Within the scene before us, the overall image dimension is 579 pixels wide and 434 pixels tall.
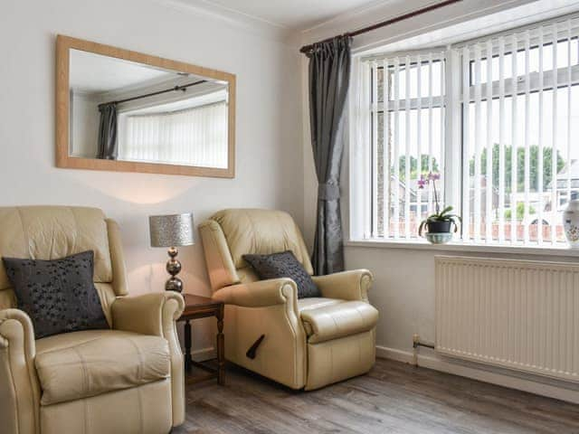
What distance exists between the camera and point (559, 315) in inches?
110

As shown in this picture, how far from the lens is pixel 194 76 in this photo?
3543 millimetres

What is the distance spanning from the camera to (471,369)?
3.21m

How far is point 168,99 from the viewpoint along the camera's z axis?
3422 mm

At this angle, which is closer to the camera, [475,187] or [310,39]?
[475,187]

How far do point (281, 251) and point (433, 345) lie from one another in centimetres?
122

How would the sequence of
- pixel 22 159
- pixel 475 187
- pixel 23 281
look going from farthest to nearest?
pixel 475 187
pixel 22 159
pixel 23 281

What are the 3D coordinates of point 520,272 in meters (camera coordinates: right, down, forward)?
(1.34, 0.32, 2.93)

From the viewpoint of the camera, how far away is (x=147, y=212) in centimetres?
333

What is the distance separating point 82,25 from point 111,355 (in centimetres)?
202

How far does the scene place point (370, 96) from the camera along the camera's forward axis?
3975mm

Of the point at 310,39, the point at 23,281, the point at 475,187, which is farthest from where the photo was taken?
the point at 310,39

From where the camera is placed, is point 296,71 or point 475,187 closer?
point 475,187

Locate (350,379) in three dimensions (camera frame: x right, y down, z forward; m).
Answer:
(0.38, 1.01, 3.17)

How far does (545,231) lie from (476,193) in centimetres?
50

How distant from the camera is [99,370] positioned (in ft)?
6.73

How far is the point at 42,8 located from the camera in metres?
2.88

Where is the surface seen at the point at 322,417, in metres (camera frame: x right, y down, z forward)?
(0.17, 1.02, 2.60)

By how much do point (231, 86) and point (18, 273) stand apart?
6.64ft

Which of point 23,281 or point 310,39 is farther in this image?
point 310,39

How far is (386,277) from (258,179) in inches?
48.9

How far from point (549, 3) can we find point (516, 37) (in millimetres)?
329

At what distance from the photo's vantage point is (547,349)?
9.29 feet
